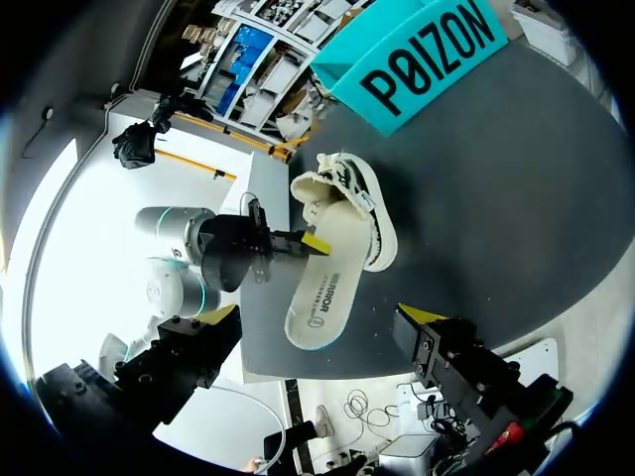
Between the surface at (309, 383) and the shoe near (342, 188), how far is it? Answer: About 169.5 cm apart.
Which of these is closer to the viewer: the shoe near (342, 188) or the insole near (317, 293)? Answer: It's the insole.
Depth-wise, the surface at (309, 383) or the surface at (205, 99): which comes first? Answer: Pretty sure it's the surface at (309, 383).
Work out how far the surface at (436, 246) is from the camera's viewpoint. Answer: Close to 25.4 cm.
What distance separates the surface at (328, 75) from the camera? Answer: The depth is 41.6 cm.
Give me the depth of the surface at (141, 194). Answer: It's about 131.8 cm away.
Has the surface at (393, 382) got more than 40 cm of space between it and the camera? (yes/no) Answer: Yes.
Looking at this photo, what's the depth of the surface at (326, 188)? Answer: 33.6 cm from the camera.
